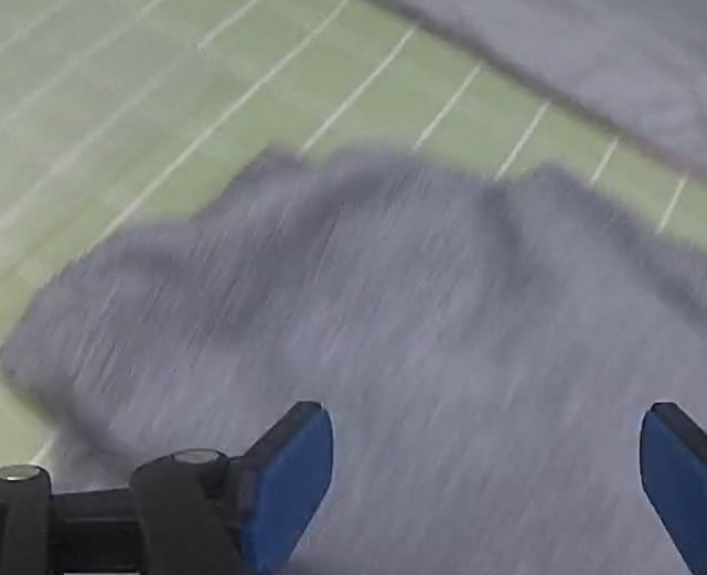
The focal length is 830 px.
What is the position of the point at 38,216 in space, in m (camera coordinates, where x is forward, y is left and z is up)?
(0.306, 0.124, 0.025)

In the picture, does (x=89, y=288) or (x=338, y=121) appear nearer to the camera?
(x=89, y=288)

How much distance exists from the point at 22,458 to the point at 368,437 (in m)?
0.12

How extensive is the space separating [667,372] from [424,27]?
20.8cm

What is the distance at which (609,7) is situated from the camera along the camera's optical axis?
0.36 m

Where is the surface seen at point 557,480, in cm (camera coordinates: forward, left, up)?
(27.0, -6.7, -6.6)

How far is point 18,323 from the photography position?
0.28 meters

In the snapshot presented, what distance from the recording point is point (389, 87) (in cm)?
36.9

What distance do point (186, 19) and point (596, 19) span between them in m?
0.20

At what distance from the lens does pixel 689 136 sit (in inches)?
14.35

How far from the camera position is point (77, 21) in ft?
1.20

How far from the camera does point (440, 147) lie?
354 mm

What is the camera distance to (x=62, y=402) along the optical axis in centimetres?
26.0

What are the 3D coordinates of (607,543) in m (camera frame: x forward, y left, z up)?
(0.258, -0.082, -0.087)

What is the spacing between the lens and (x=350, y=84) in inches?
14.42

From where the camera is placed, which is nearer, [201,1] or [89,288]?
[89,288]

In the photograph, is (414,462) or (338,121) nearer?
(414,462)

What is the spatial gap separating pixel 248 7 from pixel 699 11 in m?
0.21

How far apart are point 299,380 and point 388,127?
0.13 metres

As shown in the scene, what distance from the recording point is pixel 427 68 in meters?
0.38

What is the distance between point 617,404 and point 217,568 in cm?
23.8
